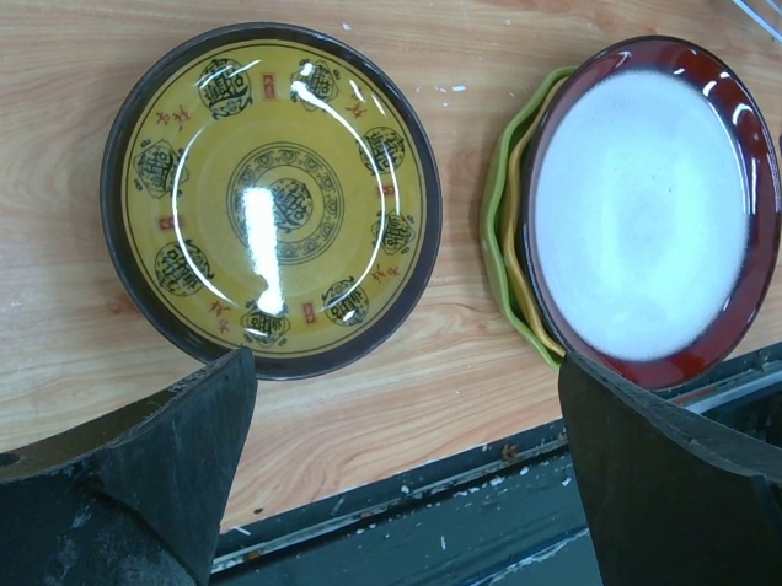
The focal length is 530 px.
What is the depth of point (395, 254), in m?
0.27
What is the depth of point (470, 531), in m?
0.33
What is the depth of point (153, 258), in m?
0.21
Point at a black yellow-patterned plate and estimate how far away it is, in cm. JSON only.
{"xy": [273, 197], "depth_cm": 23.6}
